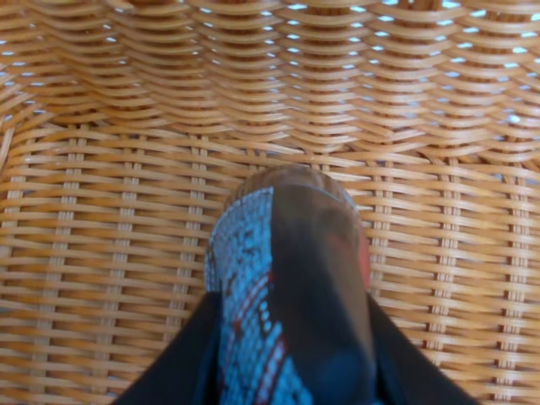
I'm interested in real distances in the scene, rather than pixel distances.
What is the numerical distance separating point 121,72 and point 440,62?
0.331 feet

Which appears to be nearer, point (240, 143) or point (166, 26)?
point (166, 26)

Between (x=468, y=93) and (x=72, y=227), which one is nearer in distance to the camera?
(x=468, y=93)

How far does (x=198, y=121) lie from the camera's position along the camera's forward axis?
0.615 ft

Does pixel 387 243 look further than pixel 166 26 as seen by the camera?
Yes

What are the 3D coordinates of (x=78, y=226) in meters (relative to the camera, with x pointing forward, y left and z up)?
(0.192, 0.071, -0.008)

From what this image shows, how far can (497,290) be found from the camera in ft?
0.580

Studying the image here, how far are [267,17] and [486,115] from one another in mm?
79

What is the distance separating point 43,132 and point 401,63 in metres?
0.136

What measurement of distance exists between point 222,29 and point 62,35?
5.1 cm

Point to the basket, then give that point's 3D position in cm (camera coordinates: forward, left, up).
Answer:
[101, 211], at (19.3, 6.3, -0.2)

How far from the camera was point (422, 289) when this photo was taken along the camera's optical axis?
17.9cm

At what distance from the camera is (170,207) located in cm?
19.1

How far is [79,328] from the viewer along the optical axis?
7.26 inches

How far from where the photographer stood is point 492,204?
182mm

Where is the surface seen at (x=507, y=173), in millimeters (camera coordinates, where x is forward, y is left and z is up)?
(182, -85, 11)

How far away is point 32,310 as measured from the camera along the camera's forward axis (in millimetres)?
187

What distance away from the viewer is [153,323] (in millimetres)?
183
